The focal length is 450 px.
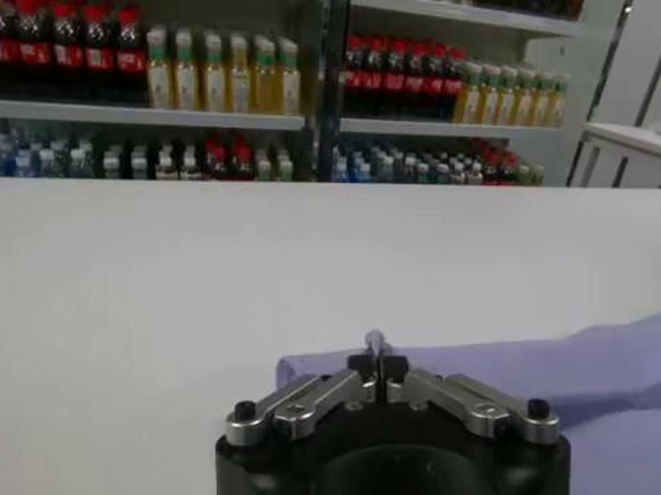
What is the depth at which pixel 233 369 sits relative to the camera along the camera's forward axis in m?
0.299

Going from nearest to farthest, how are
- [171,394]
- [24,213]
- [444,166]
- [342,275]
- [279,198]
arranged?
[171,394] → [342,275] → [24,213] → [279,198] → [444,166]

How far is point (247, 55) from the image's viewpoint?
1.287m

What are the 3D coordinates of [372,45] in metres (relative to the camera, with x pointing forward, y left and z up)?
(1.383, -0.132, 0.629)

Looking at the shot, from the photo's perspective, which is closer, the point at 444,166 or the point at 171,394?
the point at 171,394

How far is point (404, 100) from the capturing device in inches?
57.26

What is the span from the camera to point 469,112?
1516mm

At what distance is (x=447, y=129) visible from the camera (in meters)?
1.487

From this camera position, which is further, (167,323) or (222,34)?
(222,34)

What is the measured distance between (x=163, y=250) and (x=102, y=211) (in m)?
0.111

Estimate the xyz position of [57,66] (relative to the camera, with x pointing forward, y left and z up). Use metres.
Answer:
(1.165, 0.697, 0.462)

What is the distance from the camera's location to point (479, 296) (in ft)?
1.336

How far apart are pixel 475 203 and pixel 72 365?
520 millimetres

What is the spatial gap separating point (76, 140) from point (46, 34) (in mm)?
329

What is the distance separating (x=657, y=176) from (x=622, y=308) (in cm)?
283.1

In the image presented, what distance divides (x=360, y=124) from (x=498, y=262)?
1.010m

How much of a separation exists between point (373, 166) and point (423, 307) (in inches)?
48.61

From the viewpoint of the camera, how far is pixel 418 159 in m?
1.611

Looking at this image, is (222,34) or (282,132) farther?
(282,132)

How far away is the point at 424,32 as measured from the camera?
5.474 feet

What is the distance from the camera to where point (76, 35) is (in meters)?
1.146

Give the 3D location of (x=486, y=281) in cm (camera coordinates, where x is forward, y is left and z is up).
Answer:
(43.4, -15.6, -3.4)

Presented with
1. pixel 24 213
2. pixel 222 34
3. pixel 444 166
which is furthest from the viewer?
pixel 444 166
